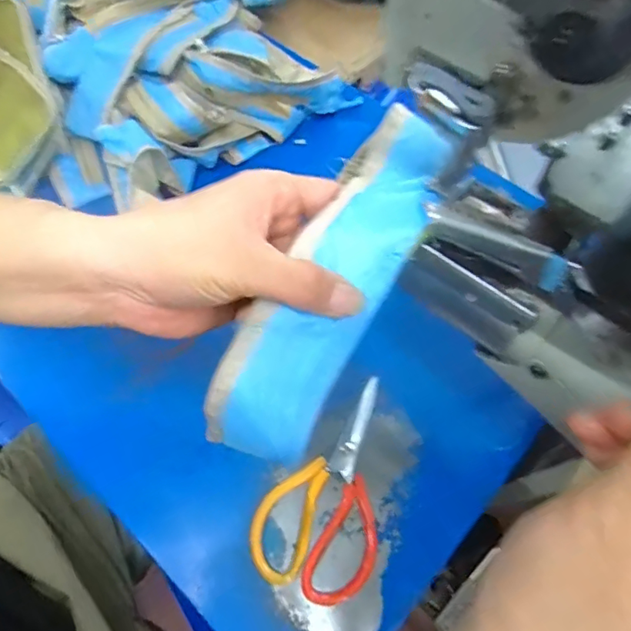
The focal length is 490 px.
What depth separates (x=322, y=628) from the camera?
0.40 meters

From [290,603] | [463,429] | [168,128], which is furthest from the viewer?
[168,128]

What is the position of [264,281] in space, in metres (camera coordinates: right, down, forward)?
(-0.023, -0.015, 0.219)

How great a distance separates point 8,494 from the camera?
44.8cm

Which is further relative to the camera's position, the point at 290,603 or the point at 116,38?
the point at 116,38

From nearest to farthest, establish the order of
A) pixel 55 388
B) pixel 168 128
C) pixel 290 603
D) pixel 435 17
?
1. pixel 435 17
2. pixel 290 603
3. pixel 55 388
4. pixel 168 128

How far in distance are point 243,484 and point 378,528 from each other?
0.421 ft

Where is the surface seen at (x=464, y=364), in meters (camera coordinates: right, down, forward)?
(0.137, 0.045, 0.456)

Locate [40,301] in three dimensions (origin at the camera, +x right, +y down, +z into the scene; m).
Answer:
(-0.132, -0.007, 0.237)

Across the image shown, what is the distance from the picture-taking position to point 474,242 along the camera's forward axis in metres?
0.23

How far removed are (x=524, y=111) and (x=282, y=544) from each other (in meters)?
0.38

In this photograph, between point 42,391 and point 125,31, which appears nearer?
point 42,391

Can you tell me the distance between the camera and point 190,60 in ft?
1.88

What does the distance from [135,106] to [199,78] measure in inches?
3.19

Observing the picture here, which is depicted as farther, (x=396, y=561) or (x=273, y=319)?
(x=396, y=561)

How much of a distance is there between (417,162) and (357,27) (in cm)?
65.2

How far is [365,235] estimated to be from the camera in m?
0.24

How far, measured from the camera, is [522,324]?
0.780ft

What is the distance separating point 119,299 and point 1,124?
0.47 meters

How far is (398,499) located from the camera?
0.44 meters

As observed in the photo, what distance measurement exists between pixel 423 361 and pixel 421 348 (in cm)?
1.2

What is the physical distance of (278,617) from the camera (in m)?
0.41

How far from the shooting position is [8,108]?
0.55 metres
